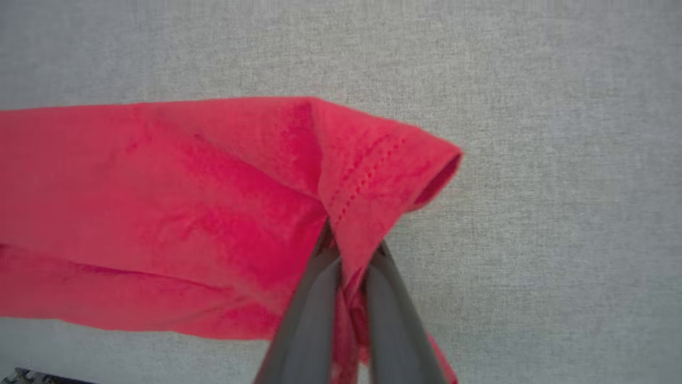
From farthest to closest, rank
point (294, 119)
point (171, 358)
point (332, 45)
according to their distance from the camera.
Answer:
point (171, 358) → point (332, 45) → point (294, 119)

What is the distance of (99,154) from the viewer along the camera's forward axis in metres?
0.15

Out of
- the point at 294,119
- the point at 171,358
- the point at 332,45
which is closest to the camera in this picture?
the point at 294,119

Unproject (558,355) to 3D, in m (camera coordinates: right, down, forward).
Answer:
(0.114, 0.086, 0.130)

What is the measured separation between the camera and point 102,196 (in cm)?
15.3

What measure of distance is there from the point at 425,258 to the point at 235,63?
0.492 ft

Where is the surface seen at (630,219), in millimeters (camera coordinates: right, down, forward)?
(146, 14, 124)

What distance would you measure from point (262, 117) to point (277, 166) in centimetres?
2.4

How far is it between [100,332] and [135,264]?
2.70 inches

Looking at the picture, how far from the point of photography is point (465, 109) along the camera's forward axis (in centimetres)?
13.3

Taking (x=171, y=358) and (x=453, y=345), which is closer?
(x=453, y=345)

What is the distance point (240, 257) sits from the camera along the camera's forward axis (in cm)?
14.0

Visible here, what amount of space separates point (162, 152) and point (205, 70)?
0.173ft

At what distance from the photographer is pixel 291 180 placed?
4.89 inches

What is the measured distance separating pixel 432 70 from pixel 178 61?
0.14 metres

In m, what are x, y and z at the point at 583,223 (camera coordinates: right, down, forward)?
(0.122, 0.016, 0.127)

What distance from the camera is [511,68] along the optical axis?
5.16 inches

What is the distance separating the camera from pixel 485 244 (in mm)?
133

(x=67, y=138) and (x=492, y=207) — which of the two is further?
(x=67, y=138)

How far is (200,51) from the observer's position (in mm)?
149

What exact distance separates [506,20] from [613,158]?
89mm

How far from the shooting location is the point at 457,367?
0.451 feet
